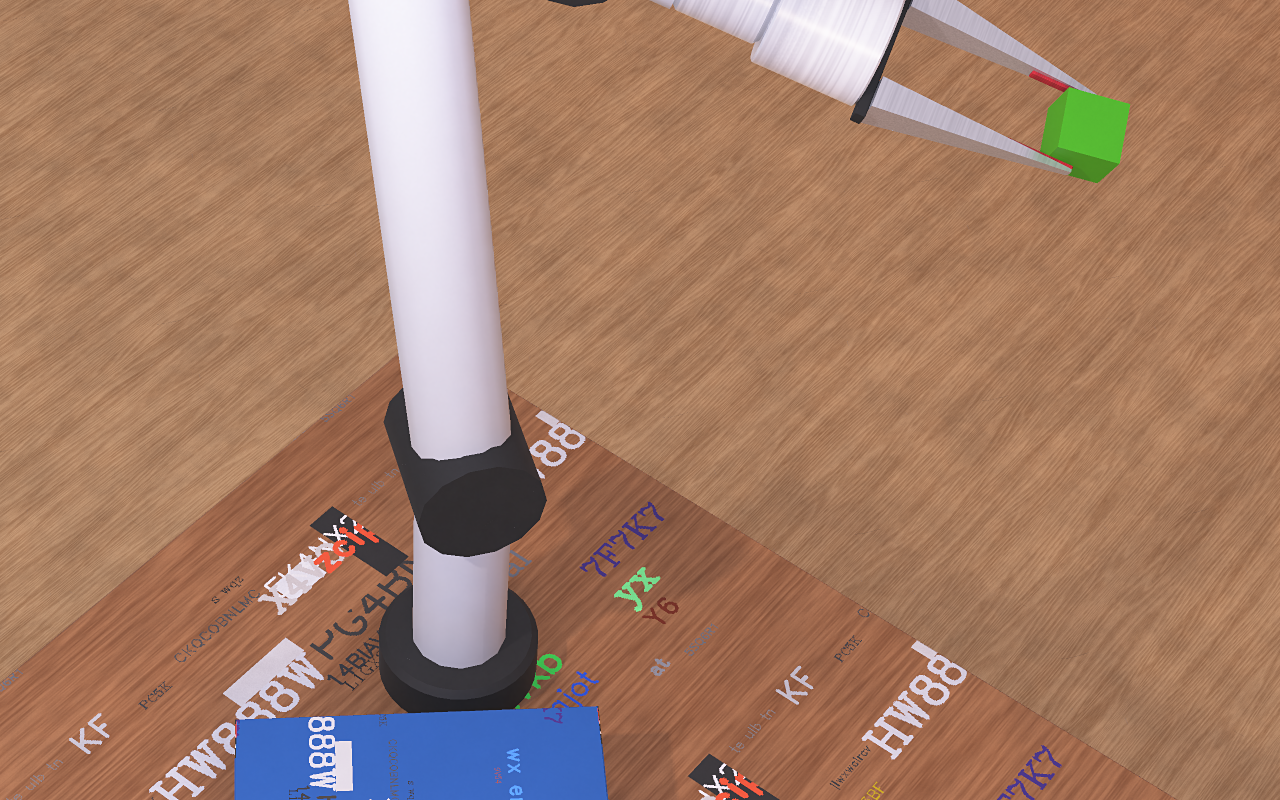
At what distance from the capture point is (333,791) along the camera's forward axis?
57.15 inches

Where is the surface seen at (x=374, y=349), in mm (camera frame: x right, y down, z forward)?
(-269, -51, 2688)

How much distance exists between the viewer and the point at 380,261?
9.106 ft

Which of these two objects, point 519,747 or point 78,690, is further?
point 78,690

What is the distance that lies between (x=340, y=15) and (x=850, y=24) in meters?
1.740

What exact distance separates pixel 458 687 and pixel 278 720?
120 mm

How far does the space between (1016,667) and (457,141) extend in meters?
1.332

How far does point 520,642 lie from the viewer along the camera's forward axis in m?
1.579

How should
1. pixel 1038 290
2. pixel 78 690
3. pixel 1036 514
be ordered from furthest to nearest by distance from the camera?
pixel 1038 290, pixel 1036 514, pixel 78 690

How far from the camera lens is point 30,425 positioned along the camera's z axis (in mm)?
2585

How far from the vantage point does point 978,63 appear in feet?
10.068

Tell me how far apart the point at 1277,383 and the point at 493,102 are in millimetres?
908

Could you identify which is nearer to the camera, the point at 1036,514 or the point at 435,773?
the point at 435,773

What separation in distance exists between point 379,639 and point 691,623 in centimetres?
19.8

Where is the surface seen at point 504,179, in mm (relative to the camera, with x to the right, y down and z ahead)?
(-147, -239, 2876)

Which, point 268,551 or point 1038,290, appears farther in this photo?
point 1038,290

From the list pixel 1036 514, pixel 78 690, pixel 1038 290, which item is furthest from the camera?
pixel 1038 290

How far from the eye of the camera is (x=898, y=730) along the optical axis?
1.597 meters

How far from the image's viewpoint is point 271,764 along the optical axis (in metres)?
1.461

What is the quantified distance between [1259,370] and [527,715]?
4.788 feet

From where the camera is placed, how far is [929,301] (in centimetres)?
279.2

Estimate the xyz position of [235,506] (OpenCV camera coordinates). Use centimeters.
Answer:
(-25.6, 6.8, 168.2)

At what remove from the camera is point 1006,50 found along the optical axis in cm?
142.7
